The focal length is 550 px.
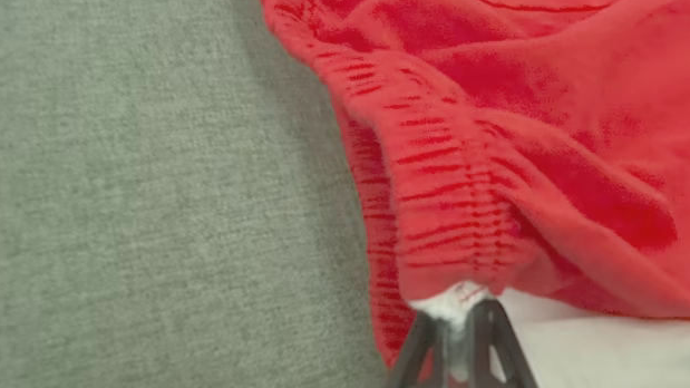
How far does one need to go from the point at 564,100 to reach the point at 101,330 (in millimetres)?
125

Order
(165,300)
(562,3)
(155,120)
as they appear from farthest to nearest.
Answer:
(562,3)
(155,120)
(165,300)

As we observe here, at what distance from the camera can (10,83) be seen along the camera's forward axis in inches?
5.64

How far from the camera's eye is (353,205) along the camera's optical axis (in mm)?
132

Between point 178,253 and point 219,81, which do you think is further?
point 219,81

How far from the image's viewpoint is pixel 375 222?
125mm

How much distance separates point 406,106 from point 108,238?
6.8 centimetres

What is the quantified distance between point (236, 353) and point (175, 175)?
1.74 inches

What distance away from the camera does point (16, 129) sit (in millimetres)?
136

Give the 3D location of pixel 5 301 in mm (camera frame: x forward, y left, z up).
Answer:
(115, 65, -21)

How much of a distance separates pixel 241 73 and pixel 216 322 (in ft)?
0.221

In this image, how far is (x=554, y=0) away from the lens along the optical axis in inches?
6.77

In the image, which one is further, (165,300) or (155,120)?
(155,120)

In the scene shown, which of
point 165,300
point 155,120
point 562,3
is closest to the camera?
point 165,300

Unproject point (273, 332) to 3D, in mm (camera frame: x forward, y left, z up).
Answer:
(115, 15, -29)

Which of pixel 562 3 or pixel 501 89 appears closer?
pixel 501 89

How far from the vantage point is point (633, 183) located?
0.422 feet

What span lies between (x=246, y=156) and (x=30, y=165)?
1.77 inches

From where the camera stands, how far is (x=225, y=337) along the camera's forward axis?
114 mm

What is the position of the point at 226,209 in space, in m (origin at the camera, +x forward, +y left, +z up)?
(0.129, 0.026, -0.004)

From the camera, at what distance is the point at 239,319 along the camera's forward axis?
0.382ft

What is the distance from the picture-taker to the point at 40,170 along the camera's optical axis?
13.1cm

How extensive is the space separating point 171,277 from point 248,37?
0.234ft
